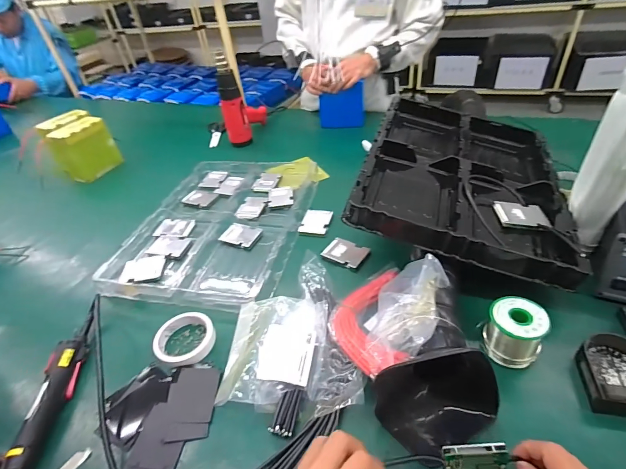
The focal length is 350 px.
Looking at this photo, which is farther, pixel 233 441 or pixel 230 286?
pixel 230 286

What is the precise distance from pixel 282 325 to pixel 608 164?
522mm

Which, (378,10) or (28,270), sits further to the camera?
(378,10)

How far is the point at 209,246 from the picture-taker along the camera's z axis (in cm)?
73.3

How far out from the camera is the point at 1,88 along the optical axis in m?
1.646

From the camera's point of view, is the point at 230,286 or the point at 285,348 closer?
the point at 285,348

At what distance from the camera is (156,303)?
2.201 ft

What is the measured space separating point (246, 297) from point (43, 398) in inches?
12.25

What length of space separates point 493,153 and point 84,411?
0.888 m

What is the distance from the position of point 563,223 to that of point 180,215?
773 mm

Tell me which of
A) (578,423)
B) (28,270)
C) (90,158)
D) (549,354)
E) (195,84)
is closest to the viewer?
(578,423)

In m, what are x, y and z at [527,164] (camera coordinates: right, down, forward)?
(0.474, -0.152, 0.780)

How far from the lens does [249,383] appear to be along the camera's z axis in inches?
18.26

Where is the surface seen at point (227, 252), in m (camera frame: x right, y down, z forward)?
(-0.179, 0.039, 0.726)

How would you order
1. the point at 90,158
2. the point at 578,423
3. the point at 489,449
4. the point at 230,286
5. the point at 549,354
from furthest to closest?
the point at 90,158 > the point at 230,286 > the point at 549,354 > the point at 578,423 > the point at 489,449

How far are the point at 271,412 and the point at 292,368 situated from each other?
2.39 inches

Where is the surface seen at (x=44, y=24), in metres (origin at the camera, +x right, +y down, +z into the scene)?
(-1.285, -1.003, 1.710)

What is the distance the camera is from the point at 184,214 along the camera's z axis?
0.842 metres

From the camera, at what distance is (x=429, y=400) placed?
0.430 metres

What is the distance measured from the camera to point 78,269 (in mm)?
773

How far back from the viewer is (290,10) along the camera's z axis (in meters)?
1.151

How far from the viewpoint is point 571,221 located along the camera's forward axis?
0.563m

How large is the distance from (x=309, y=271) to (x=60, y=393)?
0.408 m
